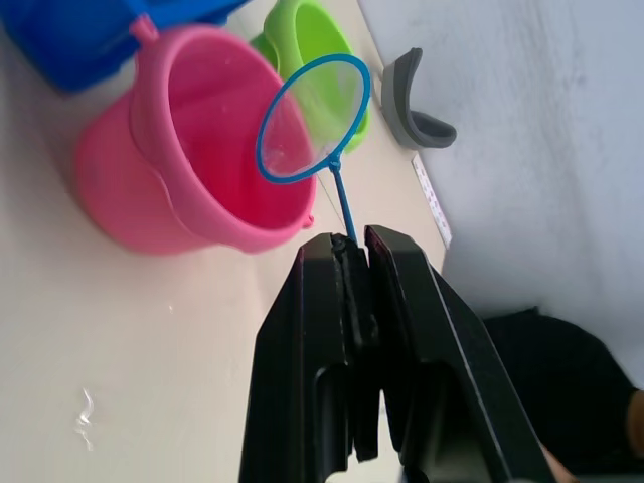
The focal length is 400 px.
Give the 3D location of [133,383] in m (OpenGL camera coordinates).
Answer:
(-0.110, -0.085, -0.228)

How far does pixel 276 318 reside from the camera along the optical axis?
66 mm

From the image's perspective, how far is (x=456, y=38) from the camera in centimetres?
68.3

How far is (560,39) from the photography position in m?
0.63

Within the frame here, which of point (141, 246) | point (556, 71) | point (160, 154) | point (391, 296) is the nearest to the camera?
point (391, 296)

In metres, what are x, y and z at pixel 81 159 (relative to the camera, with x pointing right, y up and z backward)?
(-0.135, 0.044, -0.219)

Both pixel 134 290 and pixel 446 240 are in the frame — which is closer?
pixel 134 290

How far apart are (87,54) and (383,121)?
0.54 m

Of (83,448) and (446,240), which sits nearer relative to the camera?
(83,448)

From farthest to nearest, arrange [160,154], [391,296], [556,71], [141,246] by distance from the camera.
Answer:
[556,71] > [141,246] > [160,154] > [391,296]

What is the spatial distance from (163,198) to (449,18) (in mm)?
664

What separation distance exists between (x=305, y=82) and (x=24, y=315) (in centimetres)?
17.9

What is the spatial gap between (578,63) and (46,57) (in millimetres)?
742

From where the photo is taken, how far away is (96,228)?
0.747 ft

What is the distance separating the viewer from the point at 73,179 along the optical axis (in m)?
0.22

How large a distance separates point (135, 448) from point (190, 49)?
21.5cm

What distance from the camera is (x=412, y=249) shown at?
0.245ft

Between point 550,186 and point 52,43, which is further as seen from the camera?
point 550,186

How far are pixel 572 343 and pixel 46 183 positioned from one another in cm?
96.4

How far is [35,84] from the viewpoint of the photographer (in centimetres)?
21.2

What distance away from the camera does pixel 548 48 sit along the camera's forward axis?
2.122ft

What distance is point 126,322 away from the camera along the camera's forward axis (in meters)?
0.23

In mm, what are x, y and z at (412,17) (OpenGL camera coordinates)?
(158, 386, -686)
